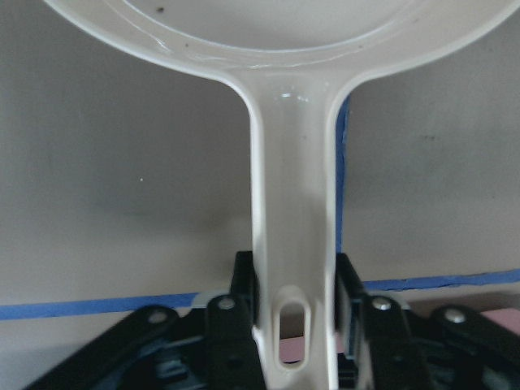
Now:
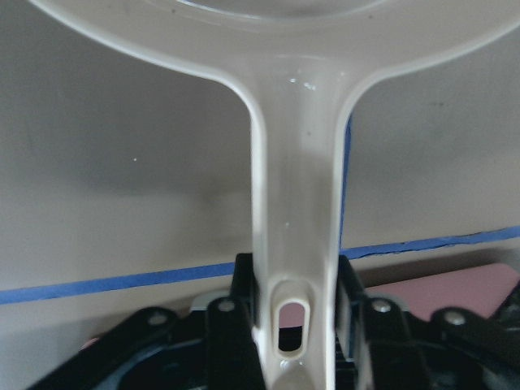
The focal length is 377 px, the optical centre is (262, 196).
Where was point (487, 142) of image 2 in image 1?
[483, 176]
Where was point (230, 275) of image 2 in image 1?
hidden
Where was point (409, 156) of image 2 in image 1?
[404, 187]
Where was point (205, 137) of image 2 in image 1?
[207, 161]
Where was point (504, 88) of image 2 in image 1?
[493, 123]
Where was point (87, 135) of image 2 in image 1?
[100, 155]
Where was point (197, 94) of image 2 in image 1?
[201, 121]
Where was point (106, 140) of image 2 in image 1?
[116, 160]
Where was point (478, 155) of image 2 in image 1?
[476, 189]
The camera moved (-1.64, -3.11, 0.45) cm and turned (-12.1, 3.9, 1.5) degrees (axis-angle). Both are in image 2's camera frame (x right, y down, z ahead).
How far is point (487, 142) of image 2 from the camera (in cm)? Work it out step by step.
Match in image 1: (483, 176)
Lens distortion: small
With the camera's turn undone = (483, 176) rotated by (12.1, -3.9, -1.5) degrees = (455, 91)
Shift in y = 91 - 142 = -51 px
Pixels from centre = 91 - 196 = -105 px
Depth = (focal length * move down - pixels from centre * move ahead) / shift = (377 * (-3.11) - (-105) * 0.45) / (-51) = (-1172.47 - (-47.25)) / (-51) = -1125.22 / (-51) = 22.1 cm
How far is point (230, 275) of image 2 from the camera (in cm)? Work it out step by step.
Match in image 1: hidden, so can't triangulate
Estimated depth ~ 23.3 cm
